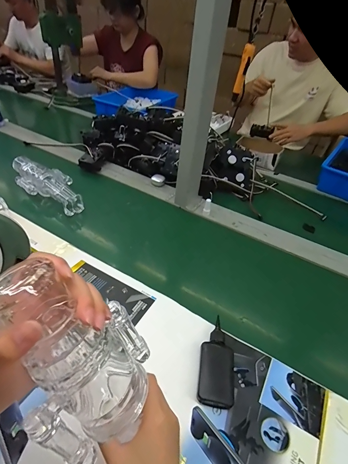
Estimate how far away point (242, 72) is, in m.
1.024
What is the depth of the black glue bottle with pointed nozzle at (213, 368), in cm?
44.7
